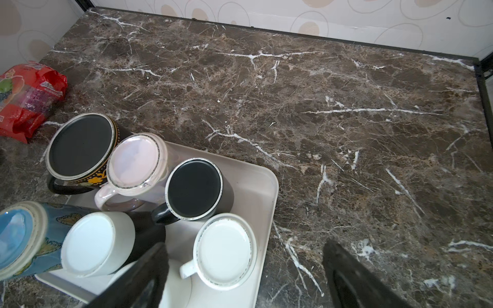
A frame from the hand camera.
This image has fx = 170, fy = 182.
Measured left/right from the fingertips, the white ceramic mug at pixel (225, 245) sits 2.5 cm left.
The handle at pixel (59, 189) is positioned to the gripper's left.
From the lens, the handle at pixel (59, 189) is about 29.2 cm away.
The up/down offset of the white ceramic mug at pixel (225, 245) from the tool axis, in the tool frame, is 10.7 cm down.
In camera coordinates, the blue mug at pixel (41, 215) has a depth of 21.9 cm.
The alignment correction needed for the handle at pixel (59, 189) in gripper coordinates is 31.6 cm left and 9.7 cm down.
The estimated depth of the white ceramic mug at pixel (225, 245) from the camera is 21.6 cm.
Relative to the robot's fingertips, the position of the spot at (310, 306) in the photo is lower.
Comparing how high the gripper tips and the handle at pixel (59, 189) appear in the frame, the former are lower.
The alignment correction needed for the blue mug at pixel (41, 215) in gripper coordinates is 25.8 cm left and 7.8 cm down.
